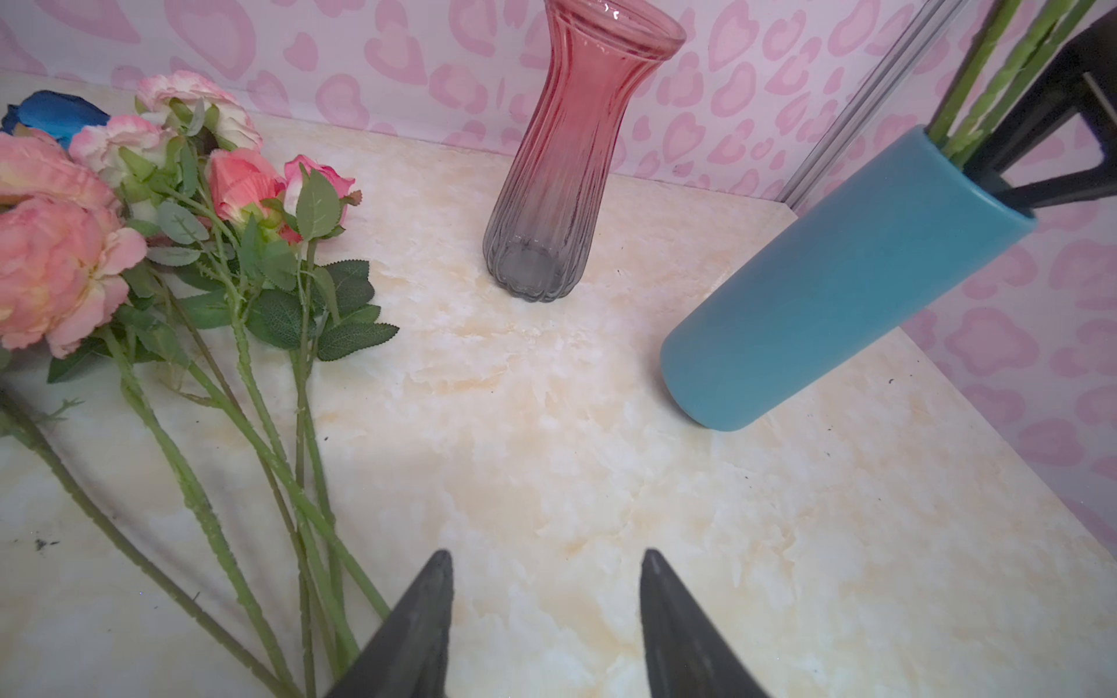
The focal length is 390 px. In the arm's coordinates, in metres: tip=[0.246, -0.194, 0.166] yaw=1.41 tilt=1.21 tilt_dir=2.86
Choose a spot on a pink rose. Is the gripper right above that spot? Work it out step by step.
Pink rose: pixel (184, 85)
Spot straight below the gripper: (450, 655)
Offset right in the image ≈ -0.265 m
Offset up in the image ≈ 0.326 m
Image right, in the arm's axes = (cos(yaw), sin(yaw)) = (cos(1.41), sin(1.41)) = (0.160, 0.987)
Image up, in the arm's axes = (-sin(yaw), cos(yaw)) = (-0.987, 0.160)
Move = offset right × image right + offset up × image up = -0.265 × (0.160, 0.987) + 0.326 × (-0.987, 0.160) = (-0.364, -0.209) m
Target = tip + move = (0.246, -0.194) + (-0.364, -0.209) = (-0.118, -0.403) m
Distance to move = √((-0.364)² + (-0.209)²) = 0.420 m
Lined up (within 0.02 m)? 0.420 ≥ 0.02, so no
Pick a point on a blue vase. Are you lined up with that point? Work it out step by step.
Blue vase: pixel (909, 226)
Spot straight below the gripper: (450, 655)
Offset right in the image ≈ 0.182 m
Offset up in the image ≈ 0.149 m
Image right, in the arm's axes = (cos(yaw), sin(yaw)) = (cos(1.41), sin(1.41)) = (0.160, 0.987)
Image up, in the arm's axes = (-sin(yaw), cos(yaw)) = (-0.987, 0.160)
Move = offset right × image right + offset up × image up = 0.182 × (0.160, 0.987) + 0.149 × (-0.987, 0.160) = (-0.118, 0.203) m
Target = tip + move = (0.246, -0.194) + (-0.118, 0.203) = (0.128, 0.009) m
Distance to move = √((-0.118)² + 0.203²) = 0.235 m
Lined up (within 0.02 m)? 0.235 ≥ 0.02, so no
